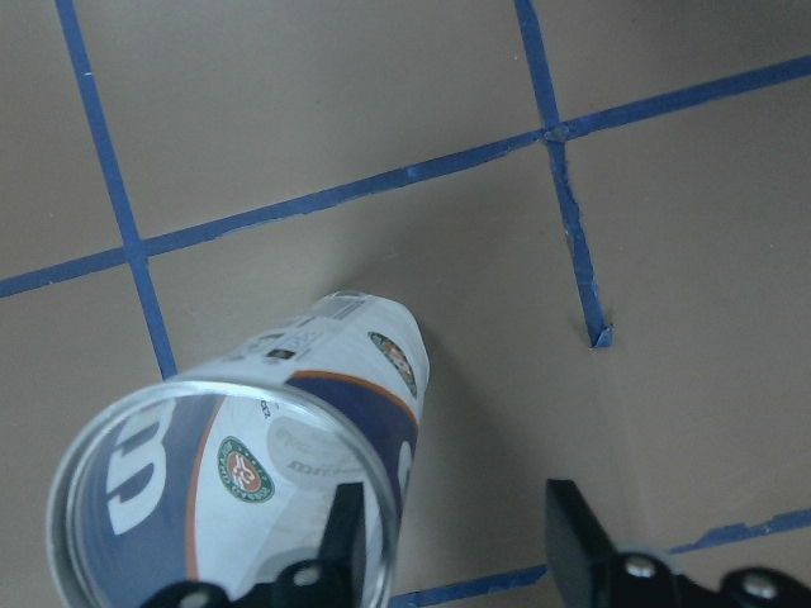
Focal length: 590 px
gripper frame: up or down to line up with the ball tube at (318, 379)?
up
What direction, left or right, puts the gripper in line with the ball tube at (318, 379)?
left
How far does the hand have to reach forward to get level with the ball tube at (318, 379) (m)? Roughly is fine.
0.02 m
